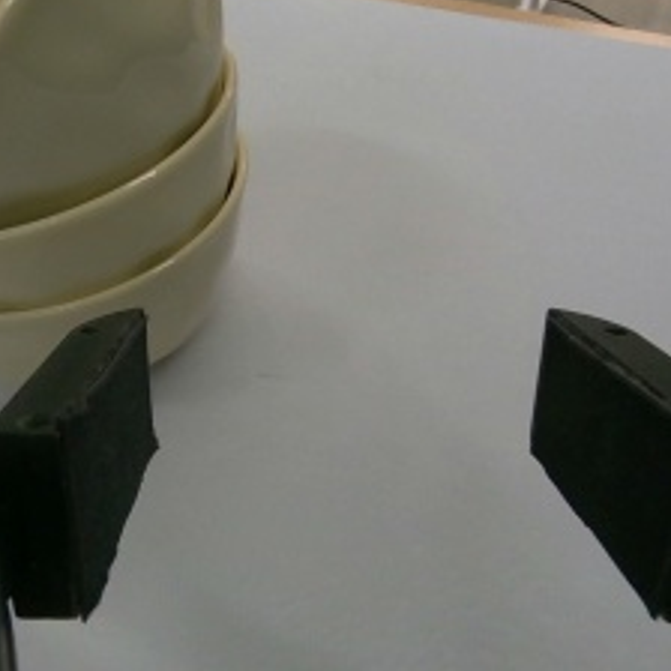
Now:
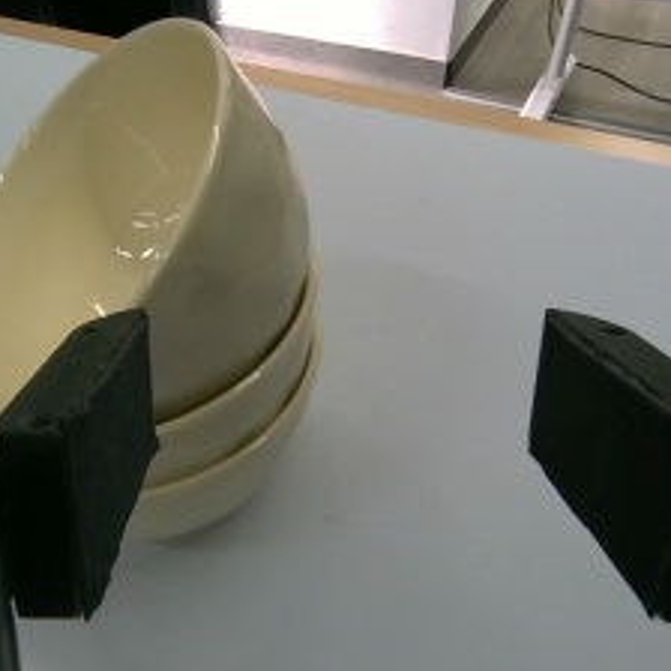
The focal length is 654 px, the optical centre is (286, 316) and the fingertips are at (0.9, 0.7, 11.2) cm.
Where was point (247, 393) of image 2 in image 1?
[145, 190]
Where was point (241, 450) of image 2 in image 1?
[151, 268]
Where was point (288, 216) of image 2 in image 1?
out of view
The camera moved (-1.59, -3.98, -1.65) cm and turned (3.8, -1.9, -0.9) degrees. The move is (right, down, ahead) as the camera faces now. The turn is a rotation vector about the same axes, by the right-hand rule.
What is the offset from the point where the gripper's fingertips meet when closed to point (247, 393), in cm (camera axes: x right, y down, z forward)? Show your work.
Same point in image 1: (145, 190)
Lens distortion: small
Corrected for the turn = (145, 190) rotated by (-3.8, 1.9, 0.9) degrees = (171, 233)
Shift in y = 233 − 393 = -160 px
Pixels from centre = 233 − 316 = -83 px
Depth = (focal length × move down − pixels from centre × move ahead) ÷ shift = (654 × (-3.98) − (-83) × (-1.65)) ÷ (-160) = (-2602.92 − 136.95) ÷ (-160) = -2739.87 ÷ (-160) = 17.1 cm
Right of the camera = (x − centre x) × depth ÷ focal length = (247 − 286) × 17.1 ÷ 654 = -1.0 cm
Down from the camera = (y − centre y) × depth ÷ focal length = (393 − 316) × 17.1 ÷ 654 = 2.0 cm
Offset = (right, down, depth) − fingertips = (-1.0, 2.0, 17.1) − (0.9, 0.7, 11.2) = (-1.9, 1.3, 5.9) cm
Is that point where the fingertips would close? no
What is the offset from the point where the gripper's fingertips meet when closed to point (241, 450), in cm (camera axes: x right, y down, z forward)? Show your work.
Same point in image 1: (151, 268)
Lens distortion: small
Corrected for the turn = (151, 268) rotated by (-3.8, 1.9, 0.9) degrees = (174, 310)
Shift in y = 310 − 450 = -140 px
Pixels from centre = 310 − 316 = -6 px
Depth = (focal length × move down − pixels from centre × move ahead) ÷ shift = (654 × (-3.98) − (-6) × (-1.65)) ÷ (-140) = (-2602.92 − 9.9) ÷ (-140) = -2612.82 ÷ (-140) = 18.7 cm
Right of the camera = (x − centre x) × depth ÷ focal length = (241 − 286) × 18.7 ÷ 654 = -1.3 cm
Down from the camera = (y − centre y) × depth ÷ focal length = (450 − 316) × 18.7 ÷ 654 = 3.8 cm
Offset = (right, down, depth) − fingertips = (-1.3, 3.8, 18.7) − (0.9, 0.7, 11.2) = (-2.2, 3.1, 7.5) cm
Is that point where the fingertips would close? no
